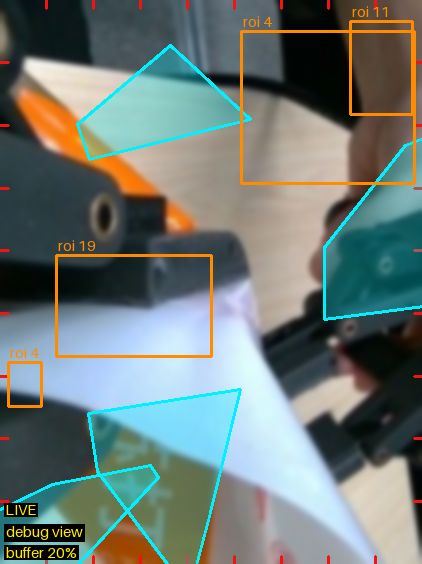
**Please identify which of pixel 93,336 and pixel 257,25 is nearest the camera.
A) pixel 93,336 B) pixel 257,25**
A

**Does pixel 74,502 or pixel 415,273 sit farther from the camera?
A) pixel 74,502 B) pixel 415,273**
B

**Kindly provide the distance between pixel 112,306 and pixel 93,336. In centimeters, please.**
0.7 cm

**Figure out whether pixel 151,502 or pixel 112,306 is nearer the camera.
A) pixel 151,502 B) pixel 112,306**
B

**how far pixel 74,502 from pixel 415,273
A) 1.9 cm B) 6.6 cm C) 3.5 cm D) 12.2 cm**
D

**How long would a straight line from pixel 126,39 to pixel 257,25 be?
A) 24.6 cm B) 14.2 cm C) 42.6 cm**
C

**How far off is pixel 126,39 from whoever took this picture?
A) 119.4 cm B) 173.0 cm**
A

